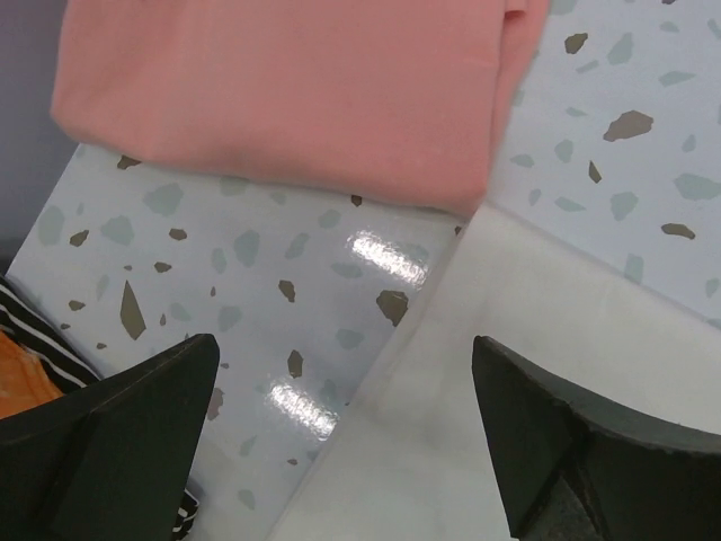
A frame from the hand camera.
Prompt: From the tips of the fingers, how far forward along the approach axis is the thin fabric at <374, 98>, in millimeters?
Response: Approximately 111 mm.

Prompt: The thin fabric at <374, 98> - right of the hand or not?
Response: Yes.

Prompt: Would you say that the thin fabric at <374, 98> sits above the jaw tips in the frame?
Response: Yes.

